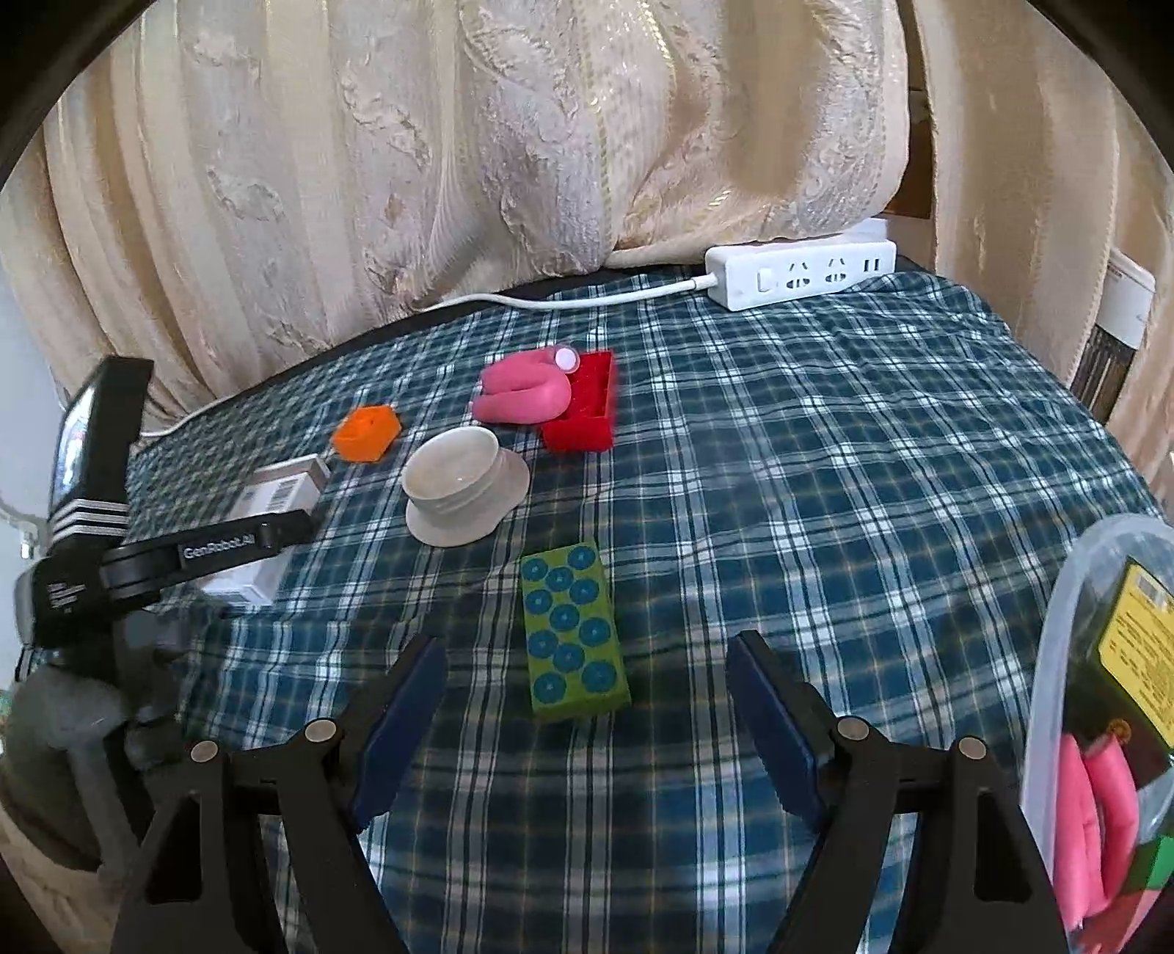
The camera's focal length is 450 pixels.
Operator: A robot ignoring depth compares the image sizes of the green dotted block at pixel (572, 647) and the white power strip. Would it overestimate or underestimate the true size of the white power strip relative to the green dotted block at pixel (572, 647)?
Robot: underestimate
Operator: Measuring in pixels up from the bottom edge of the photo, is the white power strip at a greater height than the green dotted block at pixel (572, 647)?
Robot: yes
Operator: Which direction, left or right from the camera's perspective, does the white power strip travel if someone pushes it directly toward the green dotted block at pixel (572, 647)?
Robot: left
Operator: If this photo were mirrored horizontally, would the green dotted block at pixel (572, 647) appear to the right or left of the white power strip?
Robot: right
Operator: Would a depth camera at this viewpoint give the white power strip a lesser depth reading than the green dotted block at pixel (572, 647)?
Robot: no
